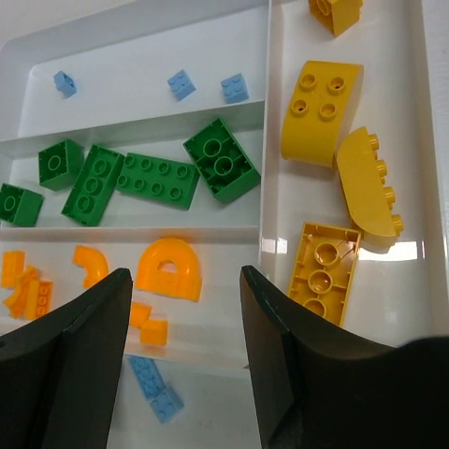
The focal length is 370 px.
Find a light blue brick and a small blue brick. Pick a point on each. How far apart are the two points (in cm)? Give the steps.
Light blue brick: at (166, 406), depth ≈ 24.0 cm
Small blue brick: at (235, 86), depth ≈ 26.1 cm
Gap across the image ≈ 22.2 cm
Depth gap = 26.1 − 24.0 = 2.1 cm
Straight-line distance = √(gap across the image² + depth gap²) = √(22.2² + 2.1²) = 22.3 cm
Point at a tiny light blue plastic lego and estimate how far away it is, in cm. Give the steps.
Position in the image: (181, 84)
Edge pixels: (174, 75), (187, 96)
Apparent size = √((187 − 174)² + (96 − 75)²) = 25 px
True size ≈ 1.9 cm
Distance from the camera = focal length × true size ÷ apparent size = 370 × 1.9 ÷ 25 = 28.1 cm
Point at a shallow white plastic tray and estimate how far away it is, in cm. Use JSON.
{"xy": [120, 53], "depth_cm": 33.1}
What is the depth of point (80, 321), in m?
0.091
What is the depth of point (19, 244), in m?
0.331
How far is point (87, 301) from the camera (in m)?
0.106
